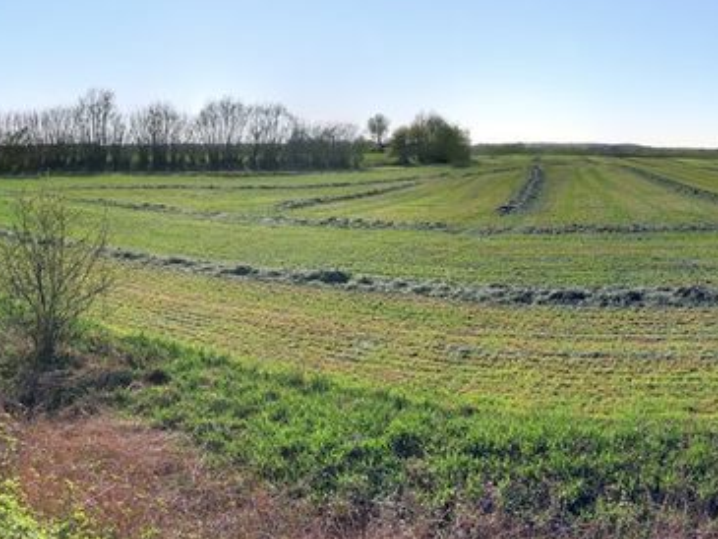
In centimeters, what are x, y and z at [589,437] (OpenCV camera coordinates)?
(211, 154, 902)

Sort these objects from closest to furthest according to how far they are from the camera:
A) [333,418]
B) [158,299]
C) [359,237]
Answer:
1. [333,418]
2. [158,299]
3. [359,237]

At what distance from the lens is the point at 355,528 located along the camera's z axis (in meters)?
8.28

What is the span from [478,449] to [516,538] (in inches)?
58.7

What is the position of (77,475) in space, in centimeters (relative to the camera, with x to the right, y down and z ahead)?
(-232, 182, 993)

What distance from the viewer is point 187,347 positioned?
14.1 meters

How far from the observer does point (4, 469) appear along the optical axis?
1001 centimetres

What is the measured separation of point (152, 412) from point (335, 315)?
15.6ft

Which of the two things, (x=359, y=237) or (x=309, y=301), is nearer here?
(x=309, y=301)

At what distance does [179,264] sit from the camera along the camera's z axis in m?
22.4

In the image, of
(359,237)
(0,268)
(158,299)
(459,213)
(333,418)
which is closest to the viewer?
(333,418)

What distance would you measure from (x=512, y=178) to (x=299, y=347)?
4526 centimetres

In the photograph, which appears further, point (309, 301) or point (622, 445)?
point (309, 301)

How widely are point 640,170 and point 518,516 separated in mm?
59961

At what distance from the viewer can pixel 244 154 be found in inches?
2851

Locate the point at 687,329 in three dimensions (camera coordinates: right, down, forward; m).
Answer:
(4.63, 0.86, 13.61)

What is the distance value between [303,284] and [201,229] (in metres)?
12.1

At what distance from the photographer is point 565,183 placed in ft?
168

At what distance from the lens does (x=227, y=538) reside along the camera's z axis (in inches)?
326

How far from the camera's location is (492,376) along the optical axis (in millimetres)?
11791

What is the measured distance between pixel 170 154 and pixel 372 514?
63794 mm

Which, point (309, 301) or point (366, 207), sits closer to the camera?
point (309, 301)

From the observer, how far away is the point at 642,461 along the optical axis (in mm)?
8411
